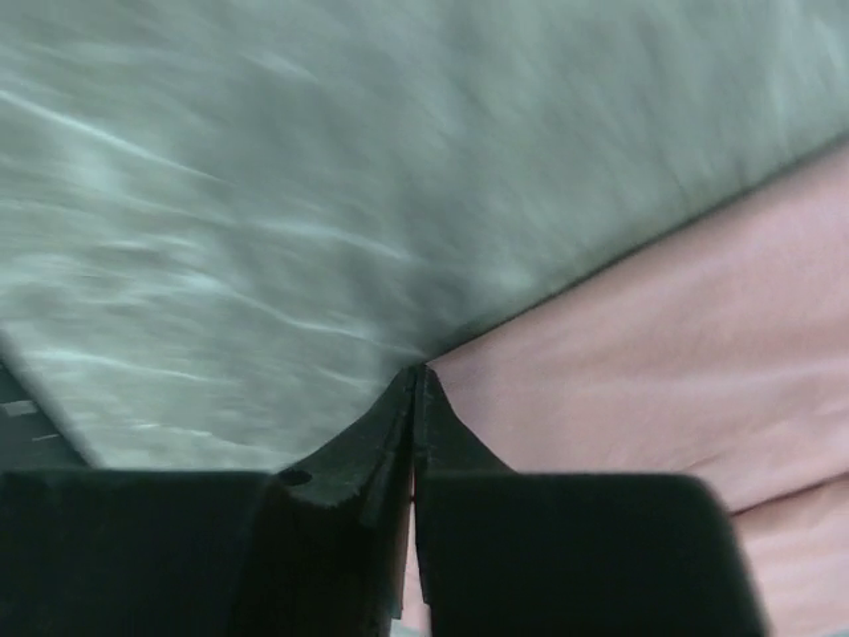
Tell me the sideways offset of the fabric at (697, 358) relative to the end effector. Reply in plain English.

For the fingers to line up with the fabric at (697, 358), the hand should shift 0.083 metres right.

